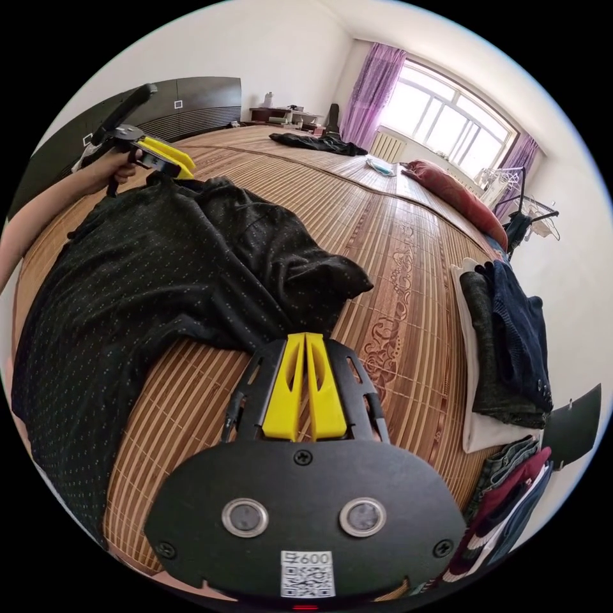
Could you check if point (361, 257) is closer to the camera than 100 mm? No
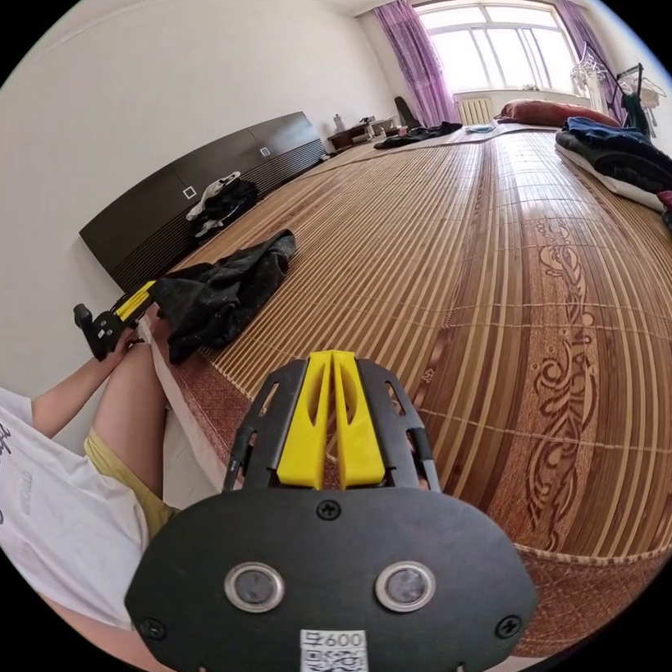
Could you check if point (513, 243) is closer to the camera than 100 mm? No
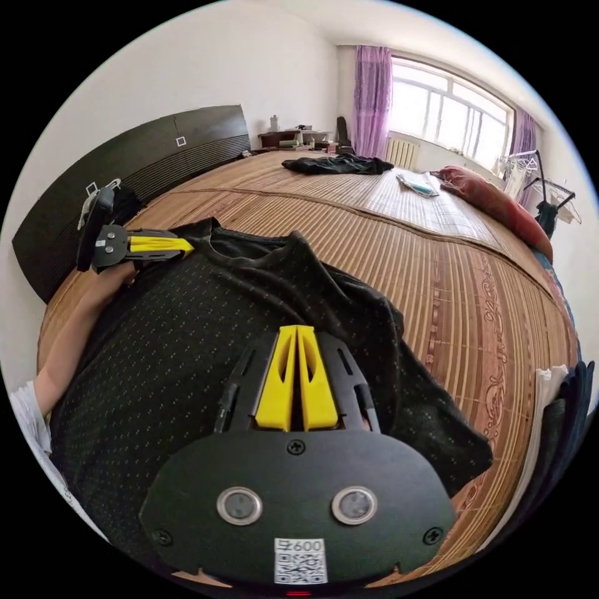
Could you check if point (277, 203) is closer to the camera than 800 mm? Yes
